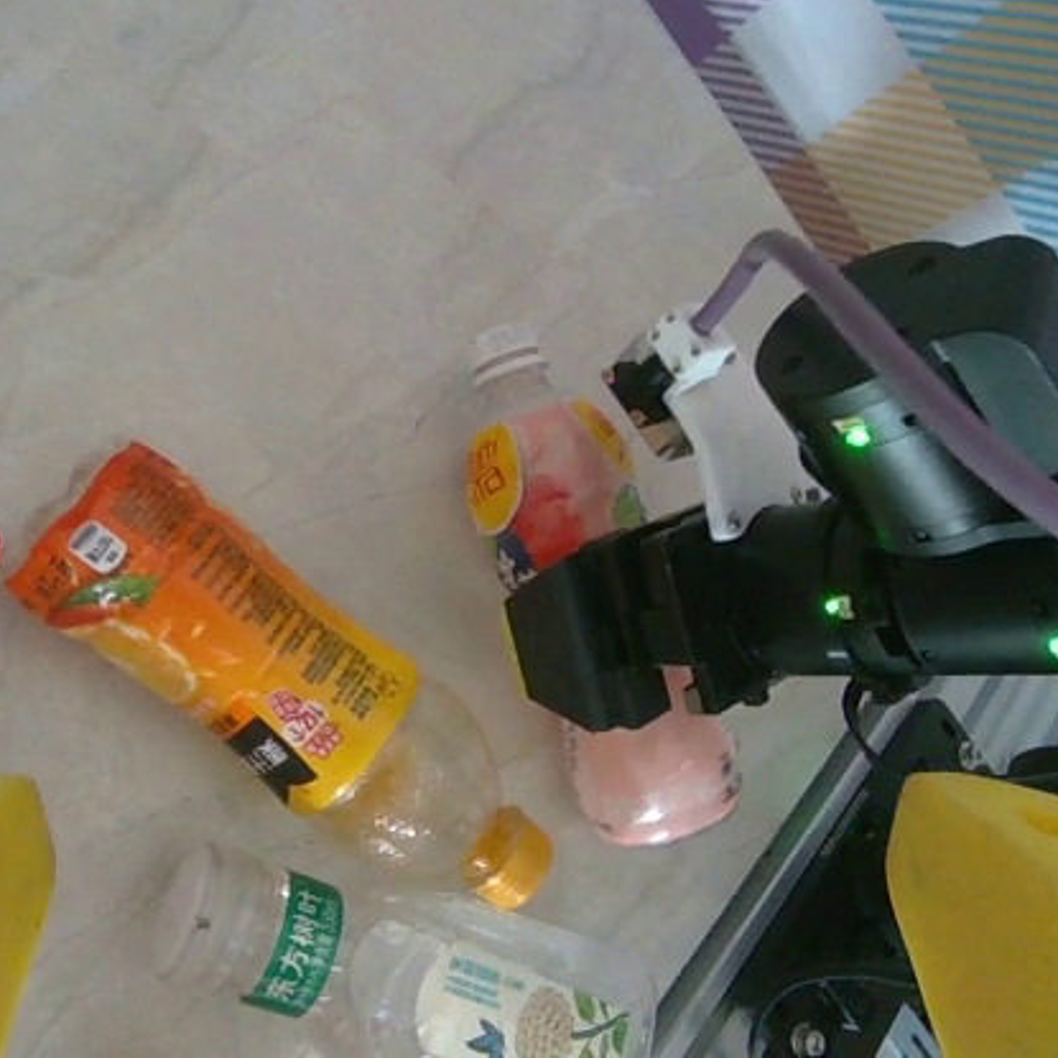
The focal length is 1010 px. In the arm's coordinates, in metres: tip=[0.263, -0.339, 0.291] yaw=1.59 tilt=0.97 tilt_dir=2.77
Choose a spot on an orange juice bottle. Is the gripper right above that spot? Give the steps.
Orange juice bottle: pixel (210, 661)
Where the gripper would land: (37, 869)
Error right in the picture ≈ 0.032 m
Error up in the picture ≈ 0.057 m
Picture right, in the arm's axes = (cos(yaw), sin(yaw)) = (cos(1.59), sin(1.59)) = (-0.019, 1.000)
Picture up, in the arm's axes = (-sin(yaw), cos(yaw)) = (-1.000, -0.019)
Move = error right * picture right + error up * picture up = 0.032 * (-0.019, 1.000) + 0.057 * (-1.000, -0.019) = (-0.058, 0.031) m
Goal = tip + move = (0.263, -0.339) + (-0.058, 0.031) = (0.205, -0.308) m
Distance to move = sqrt((-0.058)^2 + 0.031^2) = 0.066 m
Lined up (within 0.02 m)? 0.066 >= 0.02, so no
